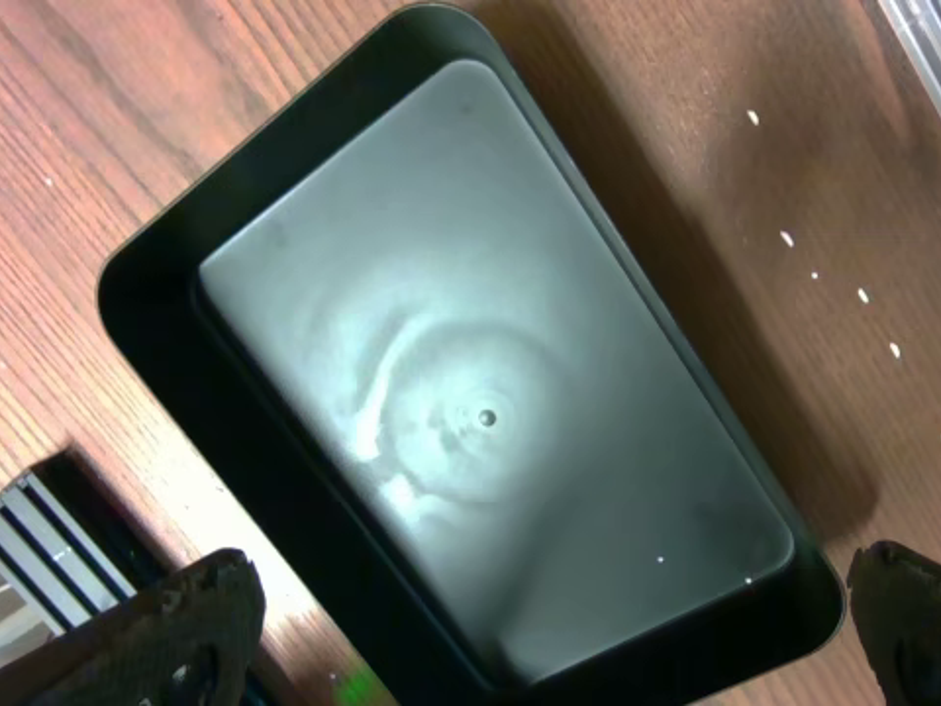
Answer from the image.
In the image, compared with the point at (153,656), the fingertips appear higher.
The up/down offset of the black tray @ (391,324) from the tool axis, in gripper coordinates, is 3.5cm down.
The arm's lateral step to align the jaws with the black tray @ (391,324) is 6.7cm to the left.
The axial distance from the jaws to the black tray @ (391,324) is 17.8cm.
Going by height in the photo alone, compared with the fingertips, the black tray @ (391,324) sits higher.
